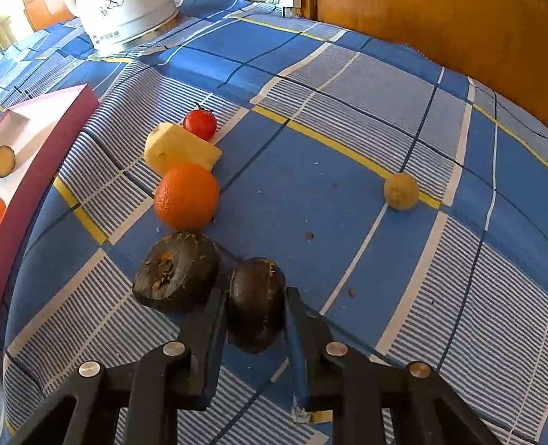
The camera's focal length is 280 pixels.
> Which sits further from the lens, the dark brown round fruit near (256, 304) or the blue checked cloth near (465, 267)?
the blue checked cloth
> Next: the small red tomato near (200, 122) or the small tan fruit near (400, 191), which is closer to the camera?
the small tan fruit
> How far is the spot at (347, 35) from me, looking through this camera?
~28.4 cm
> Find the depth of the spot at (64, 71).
~31.2 cm
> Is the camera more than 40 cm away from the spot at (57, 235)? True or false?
false
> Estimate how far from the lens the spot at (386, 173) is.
~18.6 cm
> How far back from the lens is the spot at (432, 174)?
~18.3 cm
